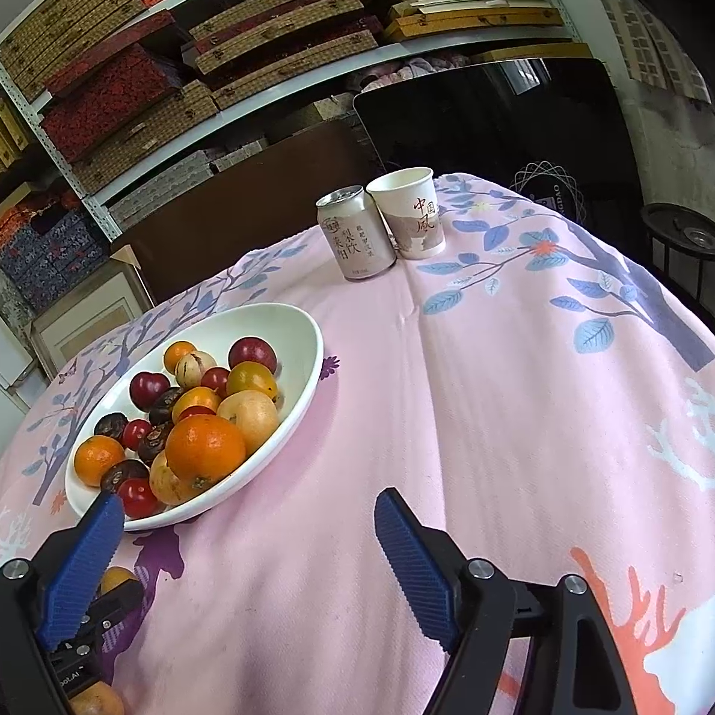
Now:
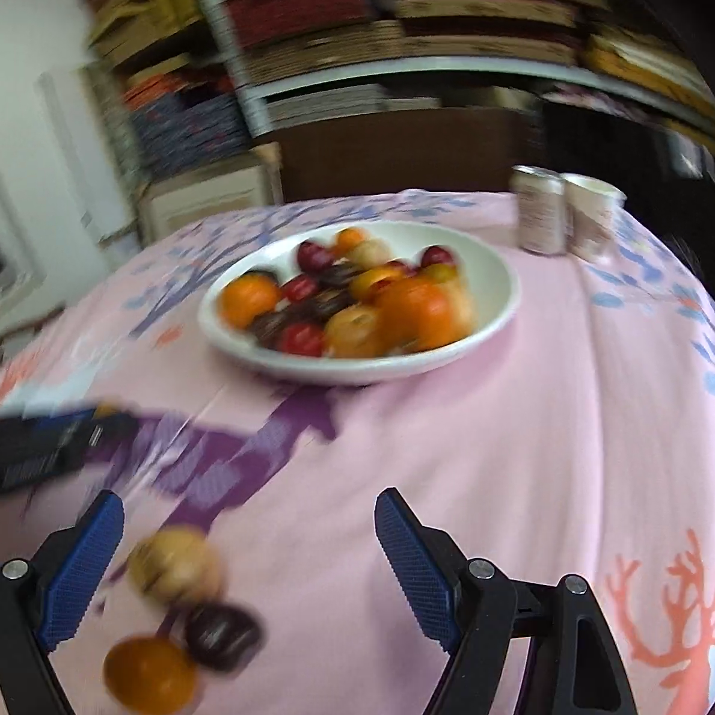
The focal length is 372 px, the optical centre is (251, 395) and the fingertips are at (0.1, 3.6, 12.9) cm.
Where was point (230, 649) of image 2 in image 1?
out of view
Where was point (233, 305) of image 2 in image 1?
[84, 471]
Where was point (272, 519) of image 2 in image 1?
[149, 654]
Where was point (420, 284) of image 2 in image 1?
[197, 420]
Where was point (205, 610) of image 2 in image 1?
out of view
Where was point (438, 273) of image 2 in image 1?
[238, 378]
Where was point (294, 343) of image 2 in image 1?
[128, 499]
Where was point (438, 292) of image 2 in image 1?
[215, 422]
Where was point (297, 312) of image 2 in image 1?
[137, 457]
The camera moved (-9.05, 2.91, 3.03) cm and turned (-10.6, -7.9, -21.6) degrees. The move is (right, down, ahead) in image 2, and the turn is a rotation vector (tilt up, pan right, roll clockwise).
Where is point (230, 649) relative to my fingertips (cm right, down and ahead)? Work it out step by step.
In image 1: out of view, so can't triangulate
Estimated depth ≈ 11.6 cm
Right of the camera ≈ -0.8 cm
Down from the camera ≈ 9.6 cm
Offset = (right, down, depth) − fingertips = (-0.8, 9.6, 11.6) − (0.1, 3.6, 12.9) = (-0.9, 6.0, -1.3) cm
Between the fingers? no
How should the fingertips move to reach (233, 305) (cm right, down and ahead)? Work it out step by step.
In image 1: (84, 471)
Lens distortion: too large to triangulate
Estimated depth ≈ 27.5 cm
Right of the camera = (x − centre x) × depth / focal length = (233 − 251) × 27.5 / 372 = -1.3 cm
Down from the camera = (y − centre y) × depth / focal length = (305 − 395) × 27.5 / 372 = -6.7 cm
Offset = (right, down, depth) − fingertips = (-1.3, -6.7, 27.5) − (0.1, 3.6, 12.9) = (-1.4, -10.3, 14.6) cm
Between the fingers? no
